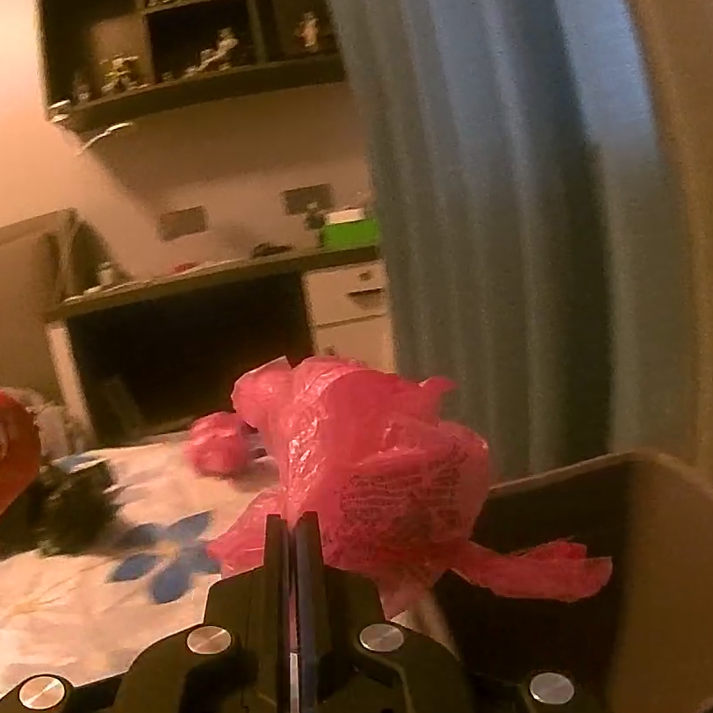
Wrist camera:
Could you tell me whether the pink plastic bag near x=216, y=447 would fit into a gap 10 centimetres wide? True or false? Answer: True.
Give an estimate of the distance between the brown bin near x=699, y=645 and the pink plastic bag near x=216, y=447. In cm, please. Answer: 42.6
